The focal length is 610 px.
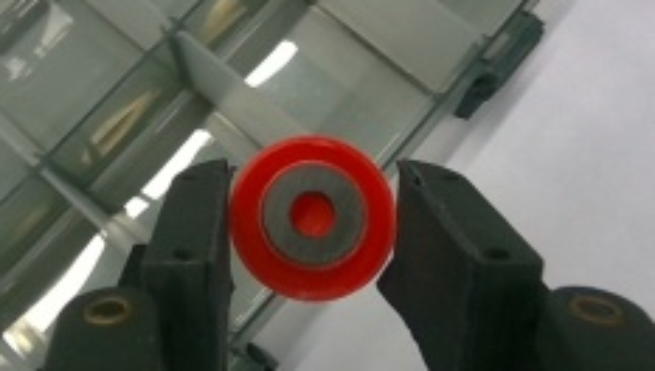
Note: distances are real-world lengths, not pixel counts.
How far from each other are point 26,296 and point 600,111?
187 mm

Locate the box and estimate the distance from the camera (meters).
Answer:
(91,71), 0.188 meters

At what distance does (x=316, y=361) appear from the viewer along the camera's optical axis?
0.590ft

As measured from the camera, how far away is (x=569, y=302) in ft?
0.24

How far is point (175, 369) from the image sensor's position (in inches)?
2.79

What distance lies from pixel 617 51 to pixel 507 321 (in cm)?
16.4

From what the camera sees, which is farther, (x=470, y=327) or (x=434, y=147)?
(x=434, y=147)

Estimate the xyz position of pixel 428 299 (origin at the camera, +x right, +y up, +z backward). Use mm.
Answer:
(14, -16, -86)

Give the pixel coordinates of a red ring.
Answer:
[313, 217]

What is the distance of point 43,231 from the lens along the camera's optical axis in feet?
0.57

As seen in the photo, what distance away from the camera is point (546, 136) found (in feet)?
0.66

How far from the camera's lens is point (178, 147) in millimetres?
187

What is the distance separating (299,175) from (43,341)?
121 millimetres

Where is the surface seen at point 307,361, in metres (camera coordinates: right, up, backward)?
(-0.006, -0.051, -0.180)

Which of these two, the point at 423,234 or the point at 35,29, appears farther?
the point at 35,29

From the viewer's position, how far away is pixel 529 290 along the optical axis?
0.07 m

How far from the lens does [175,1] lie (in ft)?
0.65

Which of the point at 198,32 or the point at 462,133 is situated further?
the point at 462,133

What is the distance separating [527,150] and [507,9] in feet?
0.15
